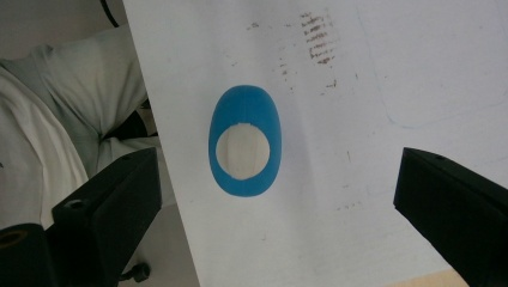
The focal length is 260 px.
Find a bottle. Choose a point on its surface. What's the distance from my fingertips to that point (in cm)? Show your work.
Where the fingertips would meet: at (274, 158), depth ≈ 11.2 cm
Bottle: at (243, 147), depth ≈ 15.6 cm
Forward = object depth - fingertip depth = 15.6 - 11.2 = 4.4 cm
Right of the fingertips ≈ -1.5 cm
Down from the fingertips ≈ -0.4 cm
Total distance = √(forward² + right² + down²) = √(4.4² + (-1.5)² + (-0.4)²) = 4.7 cm
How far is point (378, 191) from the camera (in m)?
0.344
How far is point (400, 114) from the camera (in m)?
0.343
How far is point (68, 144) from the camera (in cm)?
43.1
